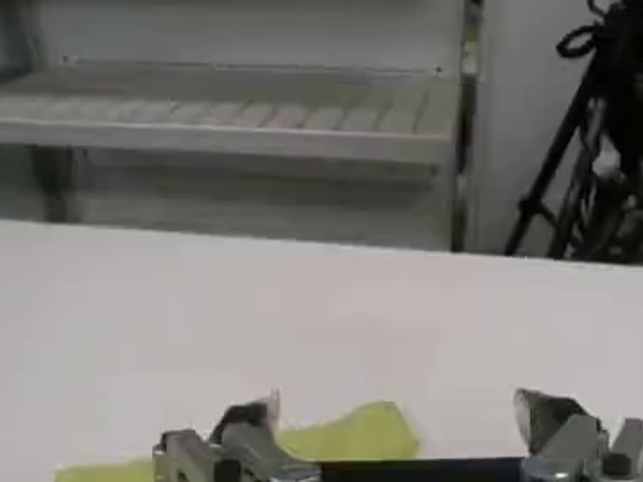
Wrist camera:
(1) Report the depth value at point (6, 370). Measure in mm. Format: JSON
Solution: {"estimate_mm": 336}
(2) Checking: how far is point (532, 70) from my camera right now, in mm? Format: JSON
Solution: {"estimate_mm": 1164}
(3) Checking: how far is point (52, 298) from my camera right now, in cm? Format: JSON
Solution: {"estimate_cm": 40.0}
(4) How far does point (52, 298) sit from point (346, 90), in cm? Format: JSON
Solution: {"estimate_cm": 77.6}
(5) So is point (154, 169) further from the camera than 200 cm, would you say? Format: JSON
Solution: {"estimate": false}
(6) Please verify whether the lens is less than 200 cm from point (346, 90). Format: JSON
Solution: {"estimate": true}
